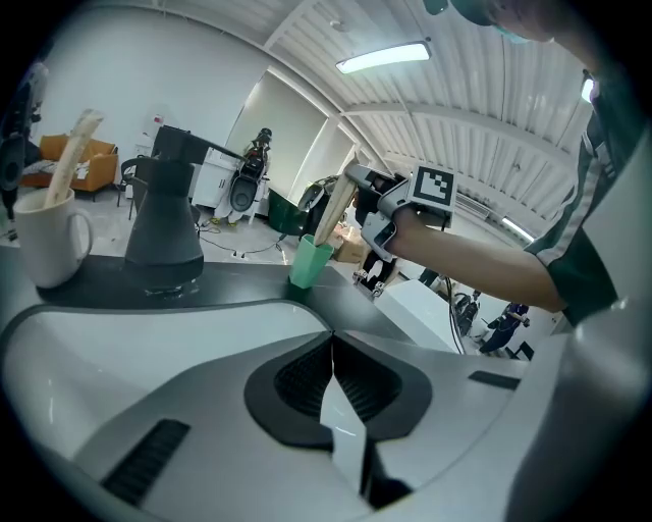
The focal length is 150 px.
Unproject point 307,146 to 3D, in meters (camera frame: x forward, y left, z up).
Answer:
(2.717, 0.422, 2.278)

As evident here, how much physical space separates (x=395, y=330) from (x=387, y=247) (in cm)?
21.0

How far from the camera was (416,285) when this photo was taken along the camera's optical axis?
168.9cm

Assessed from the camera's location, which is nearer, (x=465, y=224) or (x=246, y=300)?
(x=246, y=300)

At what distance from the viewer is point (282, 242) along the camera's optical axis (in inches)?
96.64

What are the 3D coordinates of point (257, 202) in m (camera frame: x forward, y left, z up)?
(2.263, 1.131, 0.896)

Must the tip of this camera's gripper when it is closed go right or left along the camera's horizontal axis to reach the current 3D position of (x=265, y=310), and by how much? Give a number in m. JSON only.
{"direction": "left", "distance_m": 0.103}

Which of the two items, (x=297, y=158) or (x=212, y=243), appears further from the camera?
(x=297, y=158)

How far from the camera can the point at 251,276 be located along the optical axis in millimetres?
256

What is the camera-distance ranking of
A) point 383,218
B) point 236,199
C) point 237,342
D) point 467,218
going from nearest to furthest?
point 237,342, point 383,218, point 236,199, point 467,218

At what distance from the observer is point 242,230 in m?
2.076

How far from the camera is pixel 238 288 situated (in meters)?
0.219

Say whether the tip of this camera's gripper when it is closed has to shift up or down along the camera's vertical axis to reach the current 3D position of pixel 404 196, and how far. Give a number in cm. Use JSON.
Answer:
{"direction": "up", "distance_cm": 14.0}

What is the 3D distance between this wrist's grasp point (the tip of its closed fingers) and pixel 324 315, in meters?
0.164

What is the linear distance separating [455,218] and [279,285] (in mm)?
5091

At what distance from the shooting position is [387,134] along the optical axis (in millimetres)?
2703

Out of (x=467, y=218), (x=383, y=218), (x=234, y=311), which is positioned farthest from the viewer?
(x=467, y=218)

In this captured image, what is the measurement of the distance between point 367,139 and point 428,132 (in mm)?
1485

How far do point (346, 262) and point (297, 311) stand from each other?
284.7 cm

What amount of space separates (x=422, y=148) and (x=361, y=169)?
3.361 m

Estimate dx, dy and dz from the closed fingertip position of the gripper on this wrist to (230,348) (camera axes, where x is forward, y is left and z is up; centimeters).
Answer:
(3.7, 12.1, -5.2)

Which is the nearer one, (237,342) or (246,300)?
(237,342)

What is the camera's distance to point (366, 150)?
11.332 feet

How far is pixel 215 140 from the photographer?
168.6 cm

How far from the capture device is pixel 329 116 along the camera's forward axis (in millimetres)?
2494

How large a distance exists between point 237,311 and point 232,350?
0.056 metres

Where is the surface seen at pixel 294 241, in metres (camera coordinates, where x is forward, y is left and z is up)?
(2.743, 0.597, 0.311)
